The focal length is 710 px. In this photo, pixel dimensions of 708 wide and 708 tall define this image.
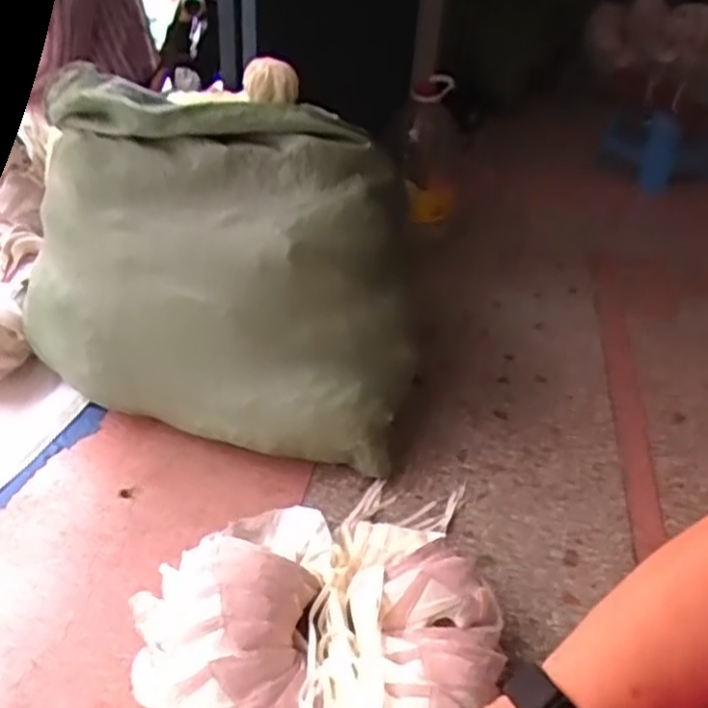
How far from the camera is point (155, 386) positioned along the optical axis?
113.0 centimetres

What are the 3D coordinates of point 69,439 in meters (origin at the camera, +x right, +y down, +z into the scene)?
(-0.498, 0.150, 1.241)

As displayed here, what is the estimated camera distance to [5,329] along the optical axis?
1.33 m

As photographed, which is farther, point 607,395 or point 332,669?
point 607,395

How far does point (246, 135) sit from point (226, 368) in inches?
14.03

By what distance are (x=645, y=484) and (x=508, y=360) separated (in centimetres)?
38.9

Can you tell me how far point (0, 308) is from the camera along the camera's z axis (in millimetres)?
1338

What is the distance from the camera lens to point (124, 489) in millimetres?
1161

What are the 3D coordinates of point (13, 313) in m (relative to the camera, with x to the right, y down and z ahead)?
(-0.646, -0.076, 1.340)

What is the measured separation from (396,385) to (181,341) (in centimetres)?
36.8

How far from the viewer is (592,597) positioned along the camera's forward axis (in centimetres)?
106.4

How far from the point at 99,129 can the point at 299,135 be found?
1.031 feet

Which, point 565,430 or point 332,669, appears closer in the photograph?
point 332,669

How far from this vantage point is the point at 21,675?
907mm

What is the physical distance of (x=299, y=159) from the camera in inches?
42.22

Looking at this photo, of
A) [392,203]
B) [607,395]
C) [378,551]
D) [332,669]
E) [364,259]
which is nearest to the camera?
[332,669]

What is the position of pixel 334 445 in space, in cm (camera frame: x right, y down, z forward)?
(-3.2, 15.0, 116.1)

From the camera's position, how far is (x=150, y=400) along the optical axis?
3.778 ft

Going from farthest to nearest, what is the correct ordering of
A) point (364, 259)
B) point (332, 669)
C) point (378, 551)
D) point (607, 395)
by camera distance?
point (607, 395)
point (364, 259)
point (378, 551)
point (332, 669)

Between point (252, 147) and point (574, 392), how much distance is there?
84.1 centimetres

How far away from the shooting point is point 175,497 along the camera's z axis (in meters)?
1.16

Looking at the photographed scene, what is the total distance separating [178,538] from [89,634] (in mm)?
179

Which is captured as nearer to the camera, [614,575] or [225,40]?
[614,575]
